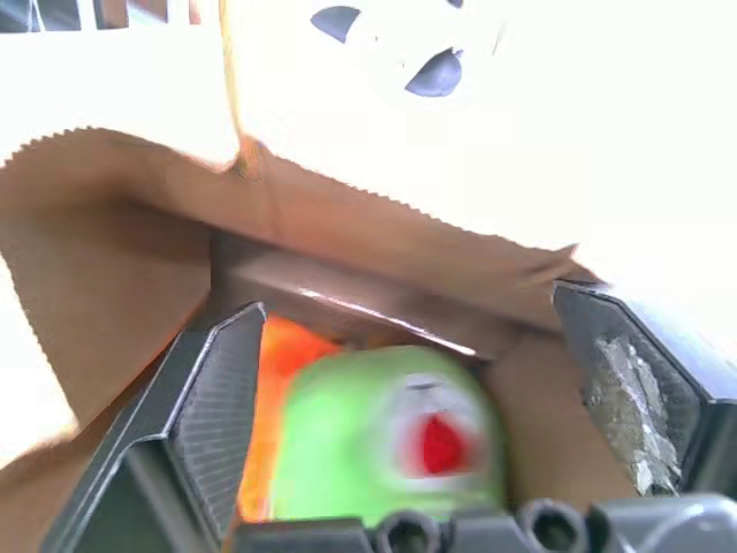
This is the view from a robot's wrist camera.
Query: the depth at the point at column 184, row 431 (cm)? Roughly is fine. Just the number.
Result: 7
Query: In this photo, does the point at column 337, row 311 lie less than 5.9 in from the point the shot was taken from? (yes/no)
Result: No.
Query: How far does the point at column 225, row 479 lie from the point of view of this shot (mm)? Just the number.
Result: 77
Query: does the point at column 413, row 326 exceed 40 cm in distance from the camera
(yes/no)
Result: No.
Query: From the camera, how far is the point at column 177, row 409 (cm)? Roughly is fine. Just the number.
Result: 7
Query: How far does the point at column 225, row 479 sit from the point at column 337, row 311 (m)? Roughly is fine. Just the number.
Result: 0.17
